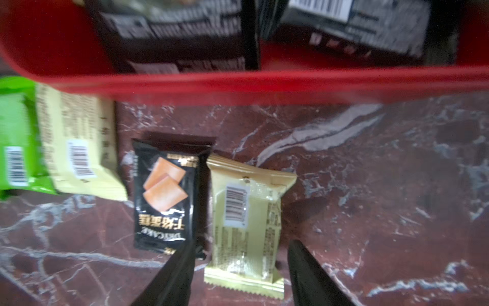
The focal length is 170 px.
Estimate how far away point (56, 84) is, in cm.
6.1
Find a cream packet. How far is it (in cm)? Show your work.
Pixel: (248, 188)
Opposite edges: (238, 289), (252, 166)
Size in the image = sqrt((252 - 238)^2 + (289 - 166)^2) = 124 px
Real size: about 7.7 cm
Distance = focal length * real size / size in the image = 170 * 7.7 / 124 = 10.6 cm
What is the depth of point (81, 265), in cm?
14.7
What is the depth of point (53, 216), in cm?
14.3
